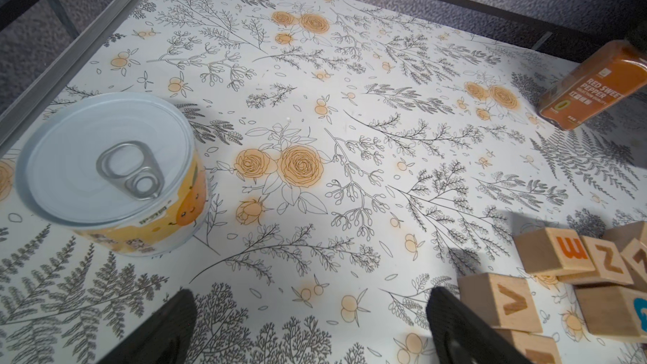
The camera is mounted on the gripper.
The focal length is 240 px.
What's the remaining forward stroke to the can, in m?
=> 0.039
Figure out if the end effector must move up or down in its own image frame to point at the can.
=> up
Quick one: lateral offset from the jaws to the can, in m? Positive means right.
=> -0.096
